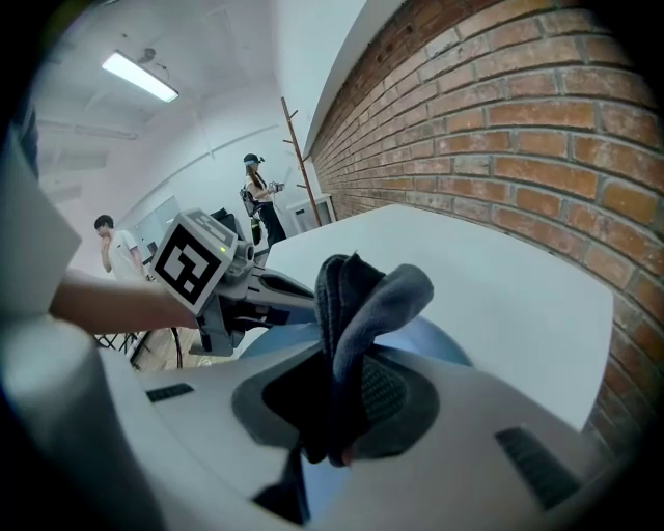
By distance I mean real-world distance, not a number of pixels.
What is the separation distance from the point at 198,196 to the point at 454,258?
138.69 inches

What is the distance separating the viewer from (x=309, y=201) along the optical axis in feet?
6.414

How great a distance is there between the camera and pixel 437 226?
1.327 ft

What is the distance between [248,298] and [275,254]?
427 mm

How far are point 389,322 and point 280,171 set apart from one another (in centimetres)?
300.0

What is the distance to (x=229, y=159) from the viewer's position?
2.079 m

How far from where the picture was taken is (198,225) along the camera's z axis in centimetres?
10.7

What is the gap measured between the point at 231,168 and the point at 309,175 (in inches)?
54.17

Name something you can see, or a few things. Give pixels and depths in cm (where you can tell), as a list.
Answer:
- plate (291, 337)
- cloth (358, 311): 9.1 cm

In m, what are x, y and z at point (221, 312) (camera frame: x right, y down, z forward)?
(-0.105, 0.045, 0.121)

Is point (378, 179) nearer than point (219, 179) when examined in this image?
Yes

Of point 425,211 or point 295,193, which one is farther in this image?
point 295,193

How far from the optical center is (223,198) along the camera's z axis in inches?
91.38

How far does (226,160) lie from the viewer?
207.1 centimetres

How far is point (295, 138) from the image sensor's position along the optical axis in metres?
1.081

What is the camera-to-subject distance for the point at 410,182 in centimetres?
55.4

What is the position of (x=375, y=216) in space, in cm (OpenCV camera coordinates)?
(16.2, -19.5, 62.5)
